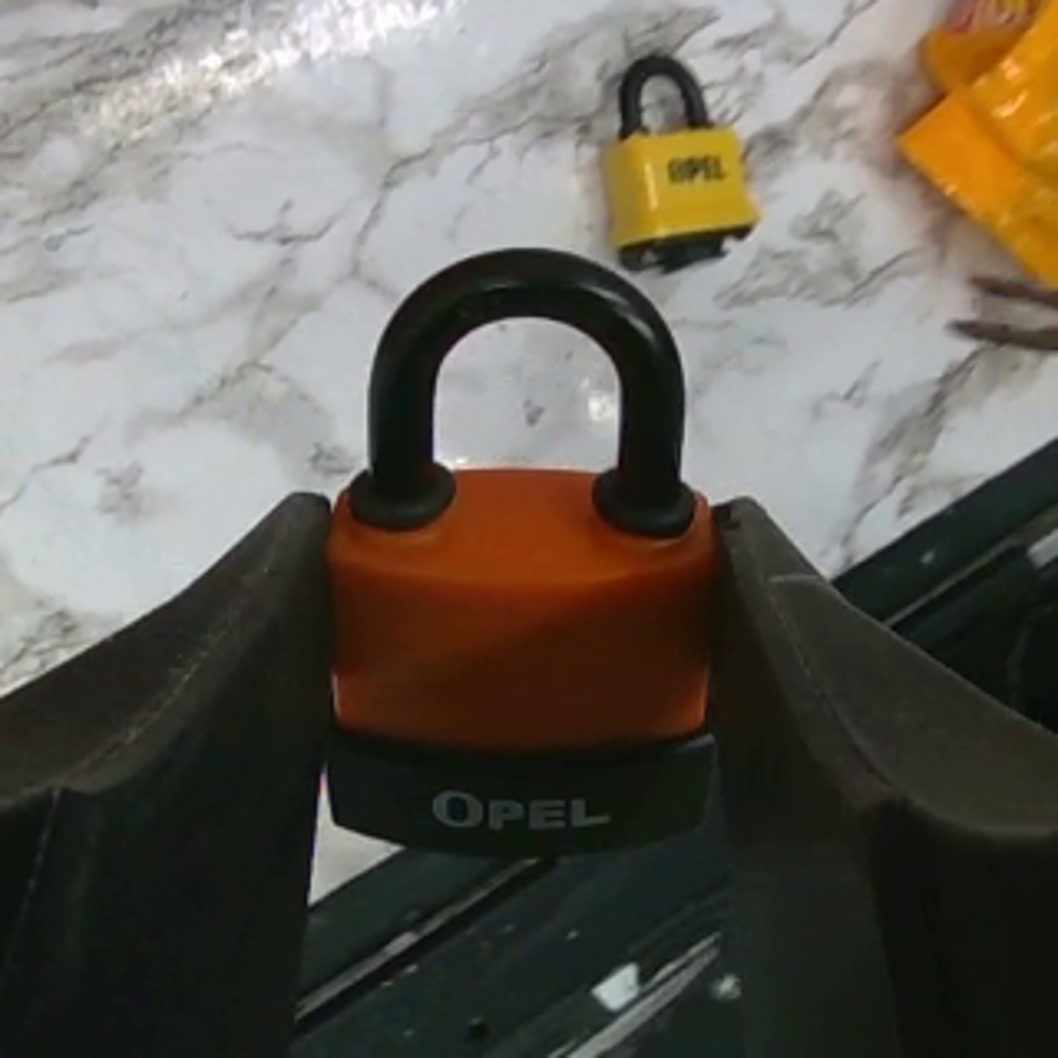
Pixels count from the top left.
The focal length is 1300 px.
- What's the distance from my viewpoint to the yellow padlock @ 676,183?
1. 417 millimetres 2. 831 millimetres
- 1.
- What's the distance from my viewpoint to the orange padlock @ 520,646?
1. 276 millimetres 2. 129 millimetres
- 2.
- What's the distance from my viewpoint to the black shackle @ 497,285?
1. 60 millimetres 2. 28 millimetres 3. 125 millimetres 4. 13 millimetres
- 3.
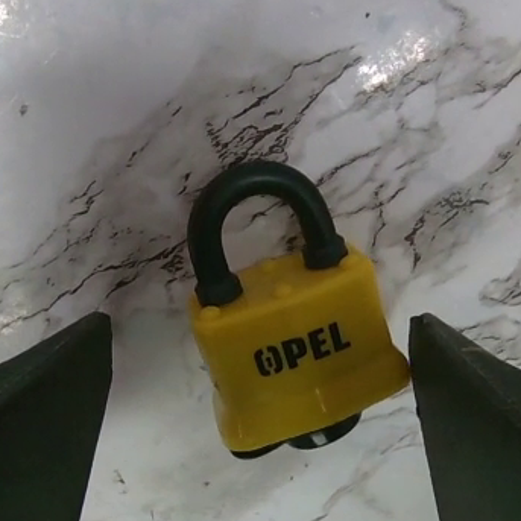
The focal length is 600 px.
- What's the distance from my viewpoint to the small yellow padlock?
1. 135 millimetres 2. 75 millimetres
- 1.
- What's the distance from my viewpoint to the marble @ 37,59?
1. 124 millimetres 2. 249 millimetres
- 1.
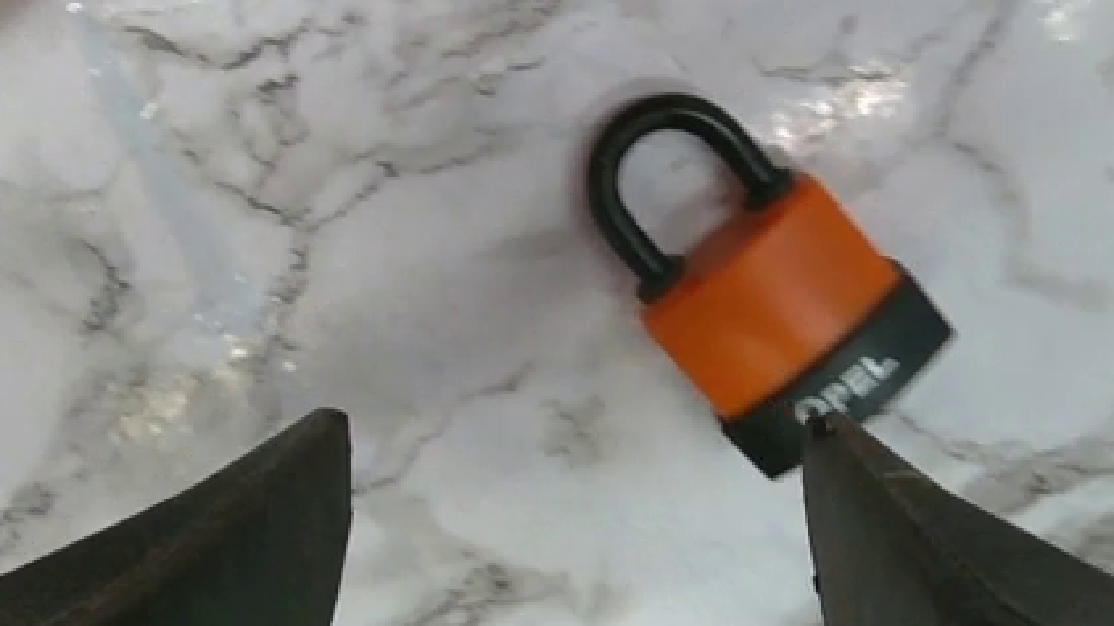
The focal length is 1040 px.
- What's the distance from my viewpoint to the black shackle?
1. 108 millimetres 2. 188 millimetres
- 2.
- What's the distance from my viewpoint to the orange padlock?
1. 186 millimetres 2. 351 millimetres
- 1.
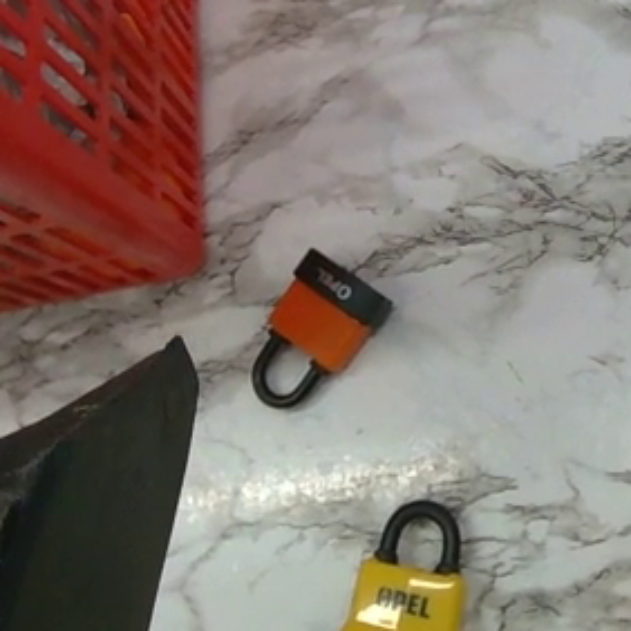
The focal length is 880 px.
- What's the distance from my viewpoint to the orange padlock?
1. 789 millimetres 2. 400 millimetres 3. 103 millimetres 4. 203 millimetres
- 2.
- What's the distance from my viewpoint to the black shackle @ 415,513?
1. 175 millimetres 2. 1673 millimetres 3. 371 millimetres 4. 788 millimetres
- 3.
